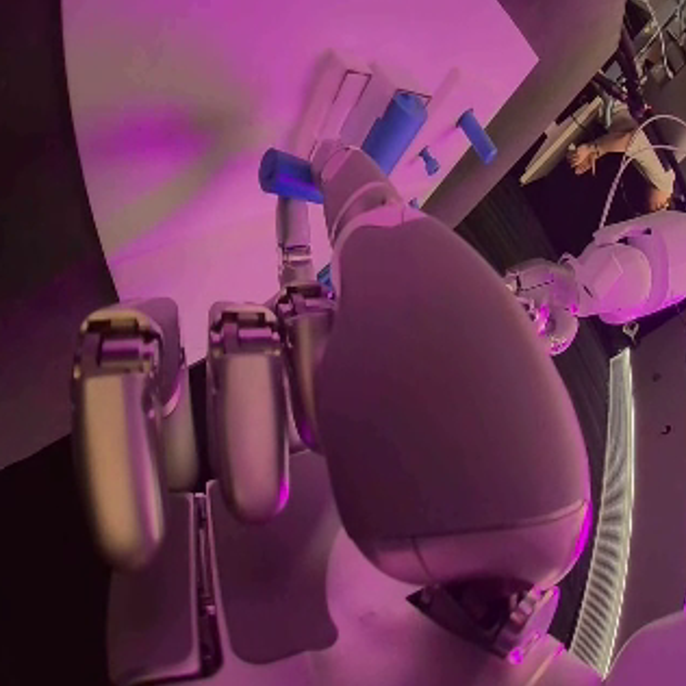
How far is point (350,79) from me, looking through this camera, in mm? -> About 114 millimetres.
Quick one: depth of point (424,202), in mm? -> About 400 millimetres.
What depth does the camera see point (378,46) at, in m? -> About 0.119 metres.
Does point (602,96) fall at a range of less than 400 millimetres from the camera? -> No.
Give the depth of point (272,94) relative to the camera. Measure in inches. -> About 4.4 inches.
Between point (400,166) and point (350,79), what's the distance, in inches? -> About 5.3 inches.
